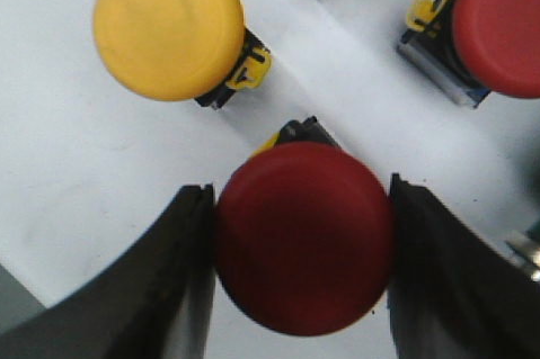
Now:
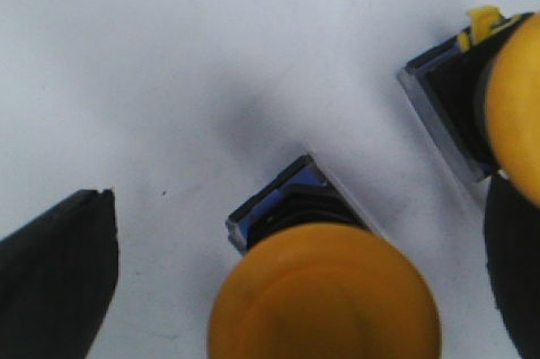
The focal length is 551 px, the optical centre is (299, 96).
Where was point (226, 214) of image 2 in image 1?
hidden
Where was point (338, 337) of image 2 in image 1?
[170, 10]
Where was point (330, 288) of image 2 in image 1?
out of view
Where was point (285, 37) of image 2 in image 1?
out of view
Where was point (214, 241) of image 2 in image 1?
hidden
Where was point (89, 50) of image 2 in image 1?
out of view
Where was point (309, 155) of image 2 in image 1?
out of view
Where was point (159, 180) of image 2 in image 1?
hidden
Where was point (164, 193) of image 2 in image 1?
hidden
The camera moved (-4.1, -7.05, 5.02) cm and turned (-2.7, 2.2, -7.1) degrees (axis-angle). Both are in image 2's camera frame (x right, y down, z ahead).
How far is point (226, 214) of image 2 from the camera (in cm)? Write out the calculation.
In image 1: hidden, so can't triangulate
Depth ≈ 16.3 cm
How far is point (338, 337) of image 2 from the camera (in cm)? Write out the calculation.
In image 1: (170, 10)
Lens distortion: small
With the camera's turn undone = (170, 10) rotated by (2.7, -2.2, 7.1) degrees = (160, -35)
Disparity in y = -35 - 337 = -372 px
Pixels from centre = -35 - 96 = -131 px
Depth = (focal length · move down - pixels from centre · move ahead) / disparity = (551 · (-7.05) - (-131) · 5.02) / (-372) = (-3884.55 - (-657.62)) / (-372) = -3226.93 / (-372) = 8.7 cm
